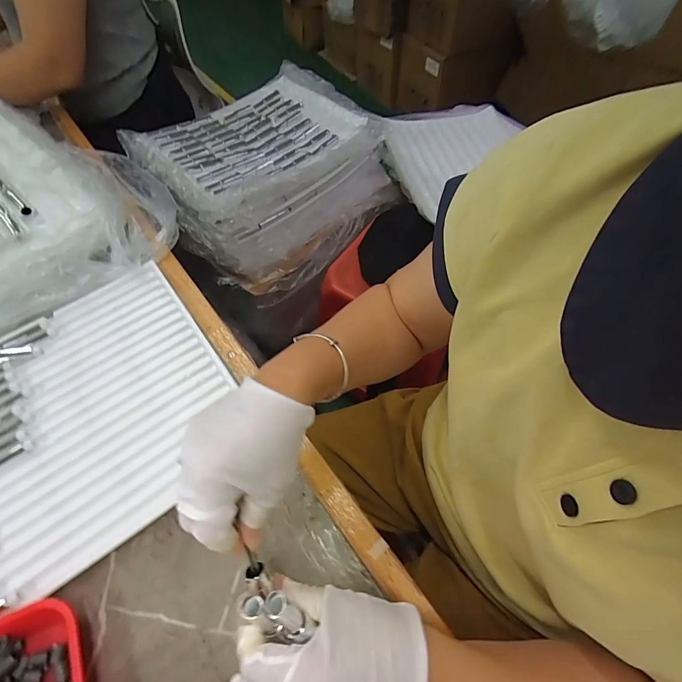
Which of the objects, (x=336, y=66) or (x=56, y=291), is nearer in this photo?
(x=56, y=291)

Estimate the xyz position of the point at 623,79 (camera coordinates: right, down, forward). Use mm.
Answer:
(1007, -933, 1347)

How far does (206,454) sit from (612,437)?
23.5cm

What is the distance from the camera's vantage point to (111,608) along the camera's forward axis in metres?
0.363

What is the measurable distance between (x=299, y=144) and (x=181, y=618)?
0.842 meters

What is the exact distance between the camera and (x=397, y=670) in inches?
9.46

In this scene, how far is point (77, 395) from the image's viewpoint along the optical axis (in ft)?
1.495

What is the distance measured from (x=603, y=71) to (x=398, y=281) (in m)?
1.604

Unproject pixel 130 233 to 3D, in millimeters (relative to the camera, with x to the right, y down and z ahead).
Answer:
(-311, -159, 557)

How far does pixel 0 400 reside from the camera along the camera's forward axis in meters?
0.447

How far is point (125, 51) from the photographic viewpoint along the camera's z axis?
78.6 cm

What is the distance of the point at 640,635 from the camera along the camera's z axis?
0.207 meters

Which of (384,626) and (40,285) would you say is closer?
(384,626)

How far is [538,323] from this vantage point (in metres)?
0.222

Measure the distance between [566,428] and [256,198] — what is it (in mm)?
672

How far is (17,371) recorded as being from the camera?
0.469 metres

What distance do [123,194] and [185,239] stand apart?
273 millimetres

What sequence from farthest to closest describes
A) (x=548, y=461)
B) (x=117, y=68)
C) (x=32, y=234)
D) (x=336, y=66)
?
1. (x=336, y=66)
2. (x=117, y=68)
3. (x=32, y=234)
4. (x=548, y=461)

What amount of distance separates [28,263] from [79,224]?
3.20 inches

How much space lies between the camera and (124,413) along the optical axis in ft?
1.457

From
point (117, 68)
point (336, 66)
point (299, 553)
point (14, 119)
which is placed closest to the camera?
point (299, 553)

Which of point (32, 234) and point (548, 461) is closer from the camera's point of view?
point (548, 461)

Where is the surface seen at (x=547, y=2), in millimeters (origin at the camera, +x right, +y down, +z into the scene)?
(772, -1269, 1414)
